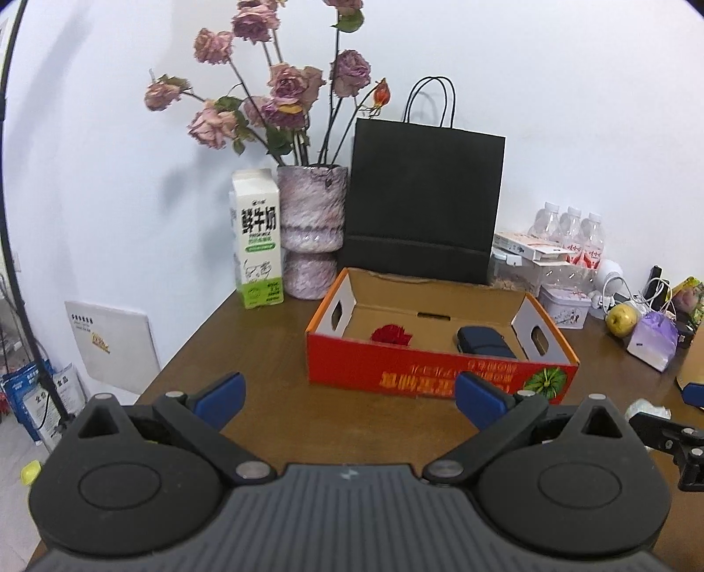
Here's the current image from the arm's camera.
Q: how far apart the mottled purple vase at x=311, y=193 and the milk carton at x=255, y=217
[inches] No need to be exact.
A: 4 inches.
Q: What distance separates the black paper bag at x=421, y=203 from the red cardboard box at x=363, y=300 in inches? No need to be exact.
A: 8 inches.
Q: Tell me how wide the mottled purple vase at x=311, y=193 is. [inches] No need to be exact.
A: 4 inches.
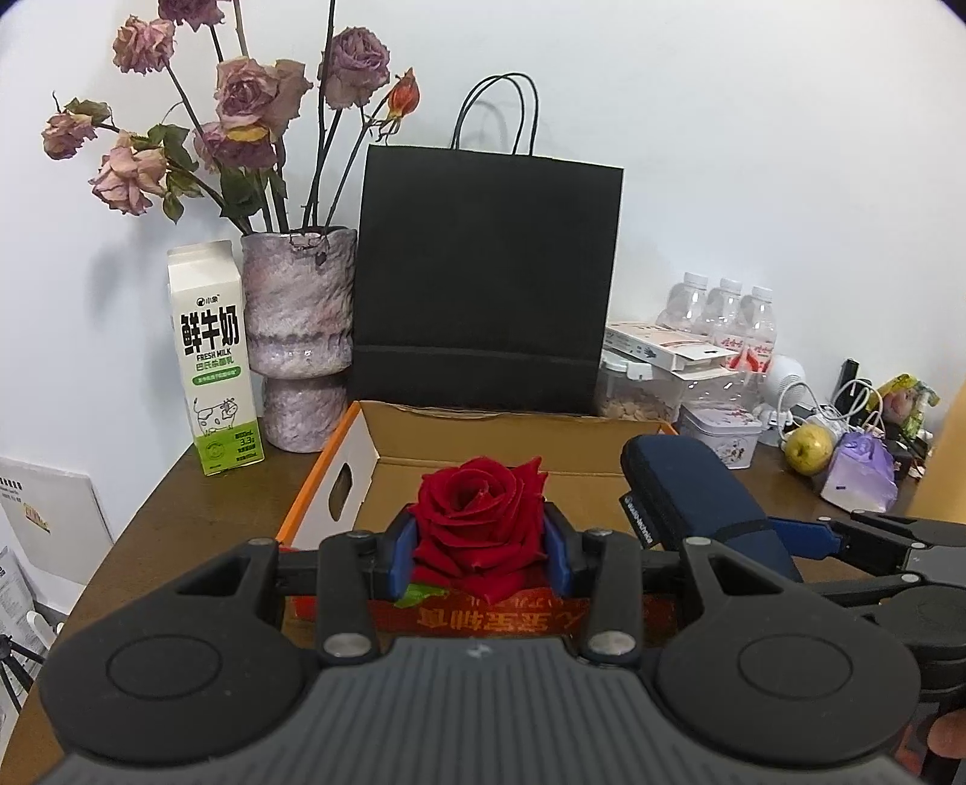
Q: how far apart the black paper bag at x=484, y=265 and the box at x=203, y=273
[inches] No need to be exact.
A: 11 inches.
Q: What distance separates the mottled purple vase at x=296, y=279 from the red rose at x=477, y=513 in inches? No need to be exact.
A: 13 inches.
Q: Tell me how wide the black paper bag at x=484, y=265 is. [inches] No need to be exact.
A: 10 inches.
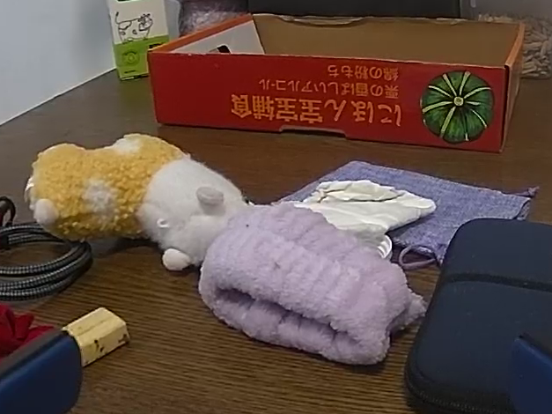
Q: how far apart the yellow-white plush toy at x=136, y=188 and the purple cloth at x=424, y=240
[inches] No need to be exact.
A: 6 inches.
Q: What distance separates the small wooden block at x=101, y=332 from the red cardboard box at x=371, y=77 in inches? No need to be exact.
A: 12 inches.
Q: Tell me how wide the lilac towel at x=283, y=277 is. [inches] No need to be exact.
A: 2 inches.
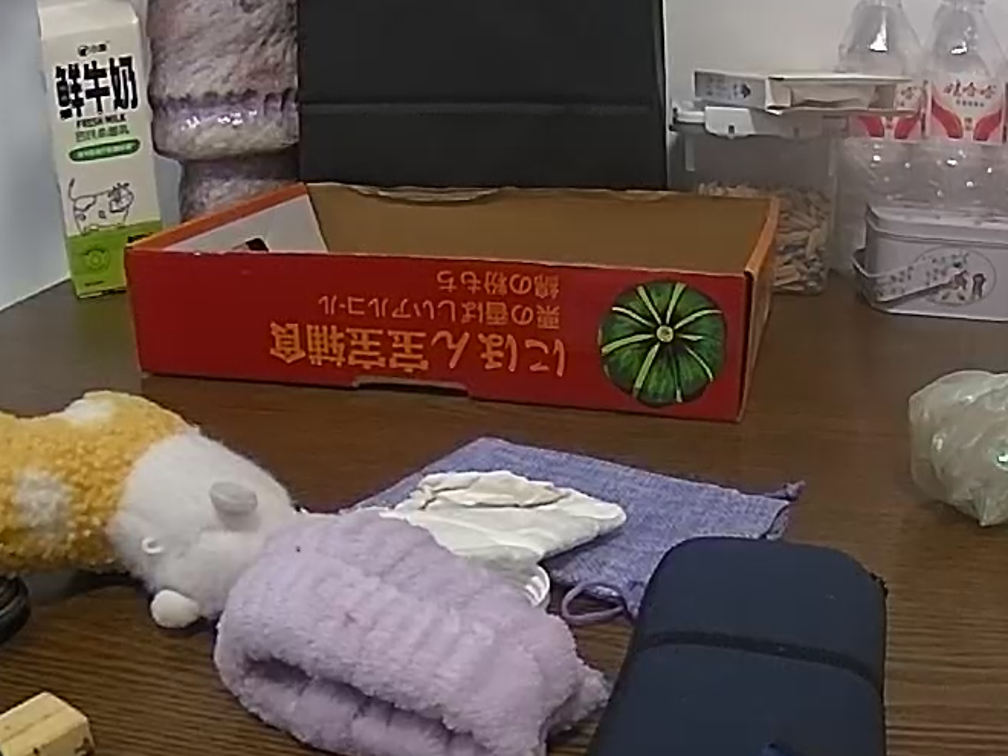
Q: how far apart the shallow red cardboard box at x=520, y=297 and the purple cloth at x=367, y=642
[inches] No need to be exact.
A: 11 inches.
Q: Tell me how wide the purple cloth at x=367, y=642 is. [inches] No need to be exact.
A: 2 inches.
